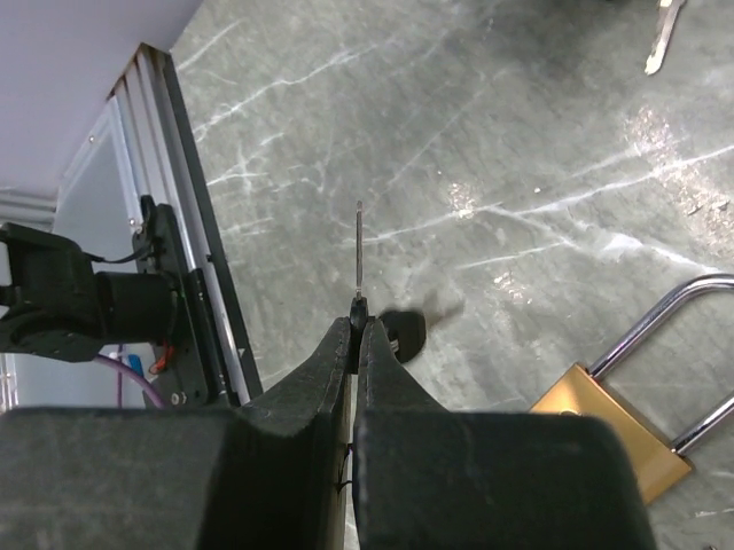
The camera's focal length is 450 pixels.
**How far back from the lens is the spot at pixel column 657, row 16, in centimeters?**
20.0 cm or so.

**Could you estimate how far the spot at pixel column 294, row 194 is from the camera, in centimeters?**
The spot at pixel column 294, row 194 sits about 33.7 cm away.

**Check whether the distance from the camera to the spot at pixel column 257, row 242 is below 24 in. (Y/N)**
Y.

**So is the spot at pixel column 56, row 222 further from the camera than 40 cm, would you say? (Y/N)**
Y.

